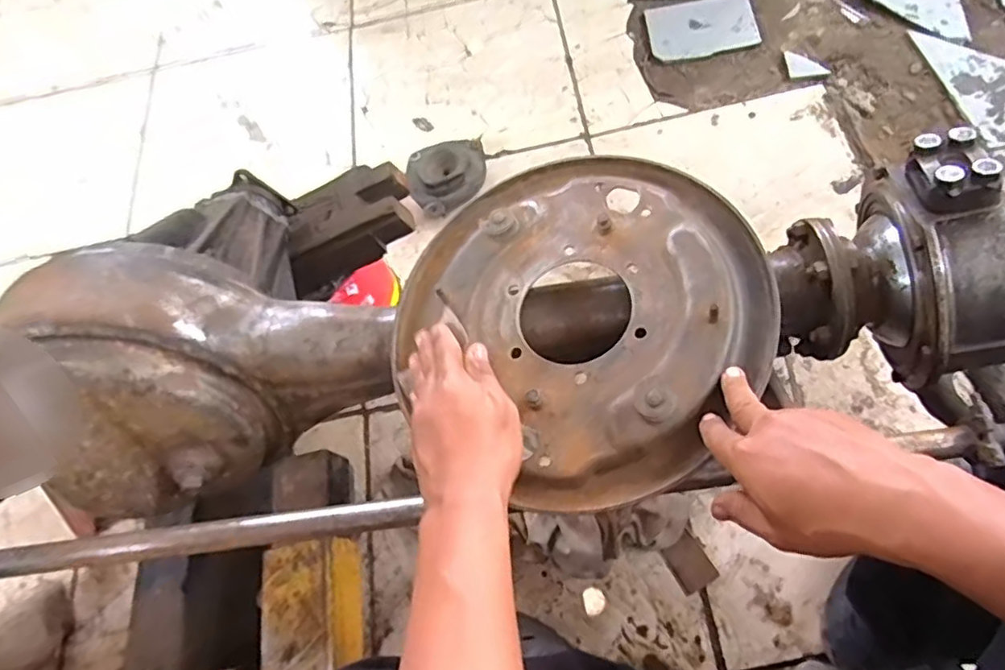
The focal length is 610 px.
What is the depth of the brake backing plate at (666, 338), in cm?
48.4
